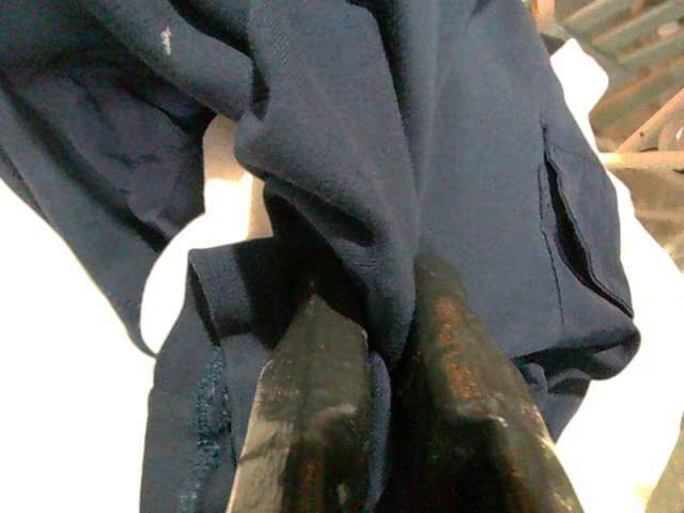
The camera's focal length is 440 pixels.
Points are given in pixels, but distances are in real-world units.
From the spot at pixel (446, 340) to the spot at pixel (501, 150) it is 8.0 cm.
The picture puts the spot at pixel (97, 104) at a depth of 15.6 cm.
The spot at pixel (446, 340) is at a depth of 6.4 cm.
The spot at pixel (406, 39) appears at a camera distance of 7.8 cm.
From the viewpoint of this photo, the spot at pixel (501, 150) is 12.4 cm away.
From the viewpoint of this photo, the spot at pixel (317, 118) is 6.6 cm away.
